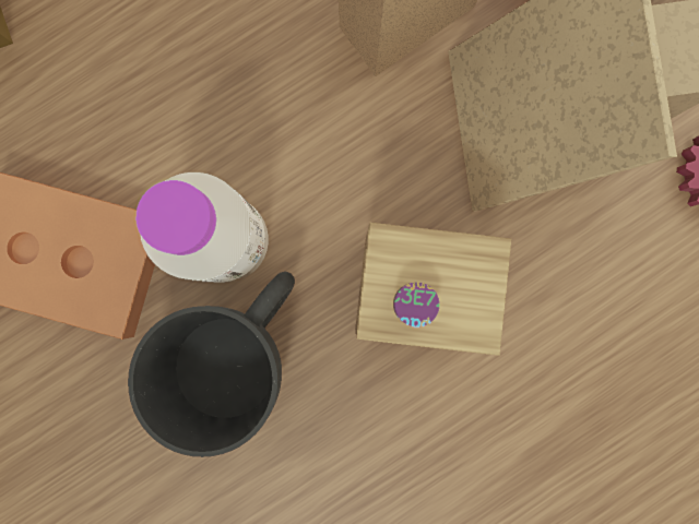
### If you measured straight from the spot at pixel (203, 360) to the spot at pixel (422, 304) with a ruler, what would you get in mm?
147

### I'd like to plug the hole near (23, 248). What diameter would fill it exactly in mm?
18

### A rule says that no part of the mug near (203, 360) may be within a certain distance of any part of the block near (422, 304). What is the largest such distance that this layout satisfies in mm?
34

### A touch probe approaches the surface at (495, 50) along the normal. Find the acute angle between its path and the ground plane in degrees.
31

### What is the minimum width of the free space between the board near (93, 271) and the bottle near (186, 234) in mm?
10

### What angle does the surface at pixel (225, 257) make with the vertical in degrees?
28

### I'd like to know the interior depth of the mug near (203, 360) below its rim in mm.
54

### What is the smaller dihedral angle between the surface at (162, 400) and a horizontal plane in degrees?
84

